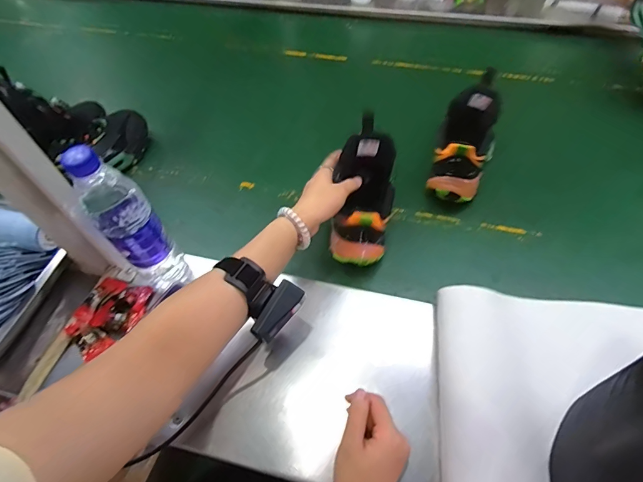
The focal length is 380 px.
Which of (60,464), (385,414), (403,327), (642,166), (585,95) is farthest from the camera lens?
(585,95)

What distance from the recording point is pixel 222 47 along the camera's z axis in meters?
0.958

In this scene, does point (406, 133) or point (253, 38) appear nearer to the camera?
point (253, 38)

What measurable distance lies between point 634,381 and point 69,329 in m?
0.612

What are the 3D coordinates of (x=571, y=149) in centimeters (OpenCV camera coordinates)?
(46.0, -16.9, 70.6)

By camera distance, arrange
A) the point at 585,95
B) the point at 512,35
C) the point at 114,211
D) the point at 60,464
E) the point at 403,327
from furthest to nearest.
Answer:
the point at 512,35 > the point at 585,95 > the point at 403,327 > the point at 114,211 > the point at 60,464

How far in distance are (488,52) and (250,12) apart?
2.035 feet

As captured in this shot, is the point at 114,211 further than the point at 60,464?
Yes

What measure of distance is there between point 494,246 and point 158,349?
0.492 m

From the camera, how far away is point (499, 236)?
0.600 metres

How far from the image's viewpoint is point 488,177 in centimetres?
65.8

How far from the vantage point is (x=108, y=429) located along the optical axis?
0.932ft

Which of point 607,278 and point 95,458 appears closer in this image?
point 95,458

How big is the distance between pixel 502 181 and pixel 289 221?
1.326ft

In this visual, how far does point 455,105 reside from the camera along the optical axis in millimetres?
597

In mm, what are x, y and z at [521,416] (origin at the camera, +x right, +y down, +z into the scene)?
(202, 178, 387)

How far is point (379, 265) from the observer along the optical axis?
576mm

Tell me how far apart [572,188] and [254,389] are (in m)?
0.604

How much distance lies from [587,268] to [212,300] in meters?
0.526

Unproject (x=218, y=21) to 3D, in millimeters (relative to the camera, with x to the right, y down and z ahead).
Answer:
(-272, -579, 1009)

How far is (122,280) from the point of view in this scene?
0.556 meters

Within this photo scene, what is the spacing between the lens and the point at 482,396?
0.404m

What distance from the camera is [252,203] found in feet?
2.175
